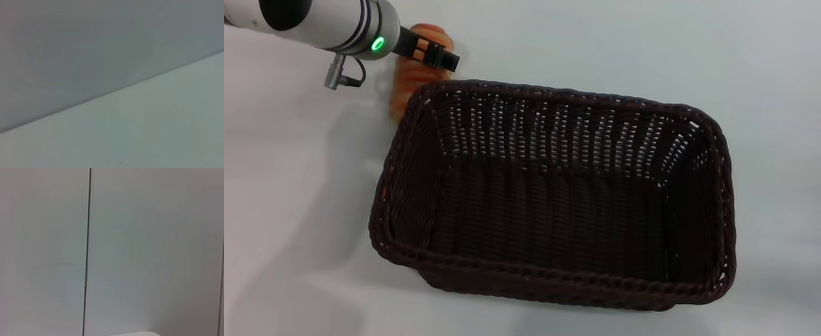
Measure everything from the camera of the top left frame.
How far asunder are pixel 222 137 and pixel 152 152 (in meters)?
0.06

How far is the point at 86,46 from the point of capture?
308mm

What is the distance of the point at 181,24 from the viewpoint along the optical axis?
33.2 cm

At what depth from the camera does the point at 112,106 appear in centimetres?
35.4

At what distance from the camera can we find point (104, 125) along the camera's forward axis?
1.117 feet

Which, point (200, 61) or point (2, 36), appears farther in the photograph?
point (200, 61)

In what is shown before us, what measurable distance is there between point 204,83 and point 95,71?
0.10 metres

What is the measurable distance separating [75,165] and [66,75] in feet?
0.25

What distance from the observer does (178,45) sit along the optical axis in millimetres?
350

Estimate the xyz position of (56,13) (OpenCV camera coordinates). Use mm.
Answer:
(-39, -49, 275)

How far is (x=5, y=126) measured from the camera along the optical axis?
0.34 meters

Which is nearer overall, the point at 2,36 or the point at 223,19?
the point at 2,36

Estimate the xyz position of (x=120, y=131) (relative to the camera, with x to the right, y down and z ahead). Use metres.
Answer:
(0.007, 0.042, 0.334)

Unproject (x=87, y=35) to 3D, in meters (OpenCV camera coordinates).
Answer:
(-0.019, -0.037, 0.300)

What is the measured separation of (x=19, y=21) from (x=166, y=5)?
11.6cm

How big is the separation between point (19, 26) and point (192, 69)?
17.5 cm

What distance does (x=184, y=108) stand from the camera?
13.47 inches

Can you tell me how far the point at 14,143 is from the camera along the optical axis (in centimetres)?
33.9

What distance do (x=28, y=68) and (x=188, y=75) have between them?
6.01 inches

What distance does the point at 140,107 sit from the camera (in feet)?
1.15
